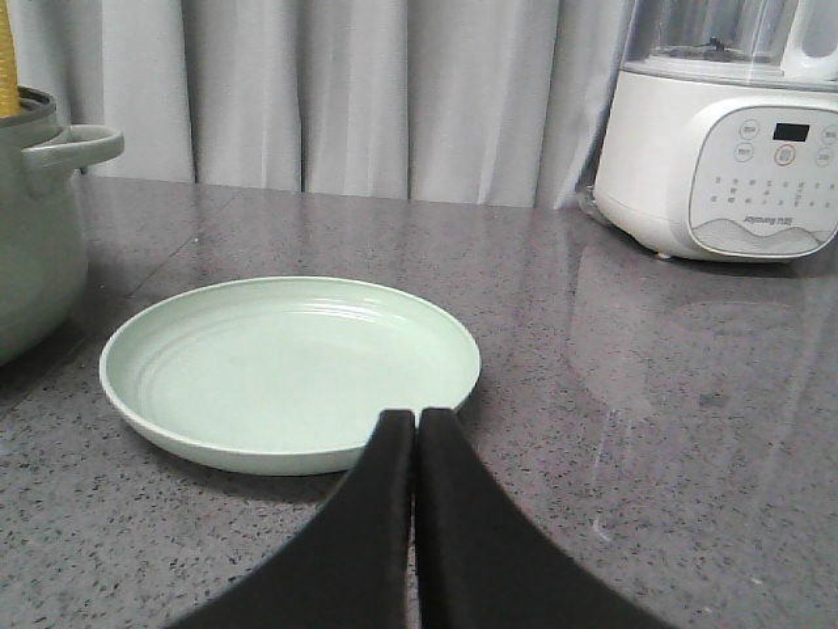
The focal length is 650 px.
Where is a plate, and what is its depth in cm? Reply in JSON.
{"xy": [263, 374], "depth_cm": 36.4}
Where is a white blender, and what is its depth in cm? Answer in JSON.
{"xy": [720, 160], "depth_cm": 56.1}
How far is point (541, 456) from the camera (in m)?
0.328
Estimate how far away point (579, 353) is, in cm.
43.7
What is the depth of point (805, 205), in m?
0.580
